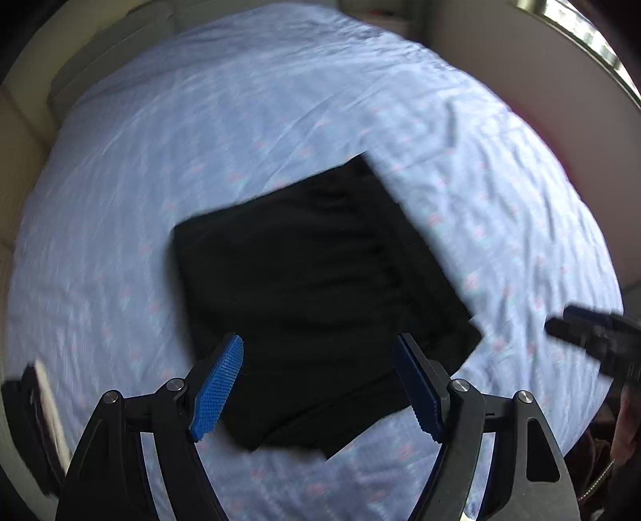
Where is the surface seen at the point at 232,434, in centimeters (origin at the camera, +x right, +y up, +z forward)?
(-8.1, -15.7, 18.9)

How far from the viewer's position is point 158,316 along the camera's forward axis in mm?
247

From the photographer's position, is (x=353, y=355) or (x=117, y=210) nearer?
(x=353, y=355)

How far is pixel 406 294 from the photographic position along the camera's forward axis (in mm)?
234

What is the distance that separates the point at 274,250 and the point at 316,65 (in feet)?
1.638

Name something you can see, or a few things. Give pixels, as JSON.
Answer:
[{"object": "window", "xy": [592, 36]}]

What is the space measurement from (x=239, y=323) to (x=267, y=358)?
0.045 meters

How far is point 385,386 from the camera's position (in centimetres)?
21.1

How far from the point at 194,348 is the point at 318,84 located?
19.74 inches

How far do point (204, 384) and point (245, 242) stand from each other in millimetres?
208

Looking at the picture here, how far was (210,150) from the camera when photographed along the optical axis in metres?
0.330

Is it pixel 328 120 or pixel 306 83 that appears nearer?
pixel 328 120

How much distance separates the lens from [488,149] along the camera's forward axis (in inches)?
12.61

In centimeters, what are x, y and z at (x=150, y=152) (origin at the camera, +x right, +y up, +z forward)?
(-31.8, 22.6, 34.8)

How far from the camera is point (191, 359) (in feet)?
0.755

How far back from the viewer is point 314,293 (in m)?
0.238

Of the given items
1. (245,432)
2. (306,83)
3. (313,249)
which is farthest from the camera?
(306,83)

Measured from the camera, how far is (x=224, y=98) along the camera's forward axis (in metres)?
0.390
